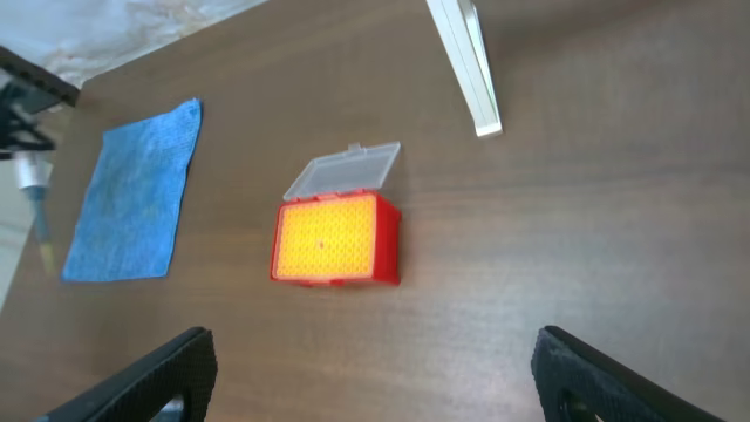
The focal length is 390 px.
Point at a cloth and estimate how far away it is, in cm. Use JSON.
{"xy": [129, 192], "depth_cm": 67.3}
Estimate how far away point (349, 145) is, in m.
0.476
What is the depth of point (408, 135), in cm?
44.1
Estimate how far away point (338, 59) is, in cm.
53.3
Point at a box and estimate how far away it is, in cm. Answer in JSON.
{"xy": [334, 239], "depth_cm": 37.2}
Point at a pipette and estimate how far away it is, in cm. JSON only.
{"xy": [28, 186], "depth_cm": 56.0}
